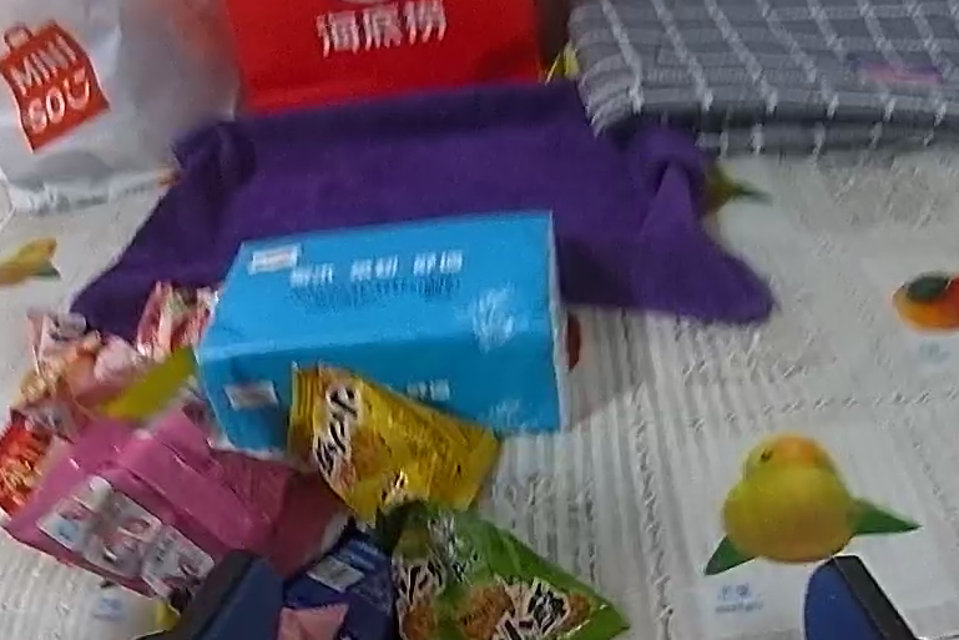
**Poking the green packet at <501, 619> so it drifts toward the pink packet at <140, 507>: left or right side, as the camera sees it?**
right

**In the picture, if the pink packet at <140, 507> slid a little to the left, would the sideways gap between the pink packet at <140, 507> and the green packet at <501, 619> widen?**
yes

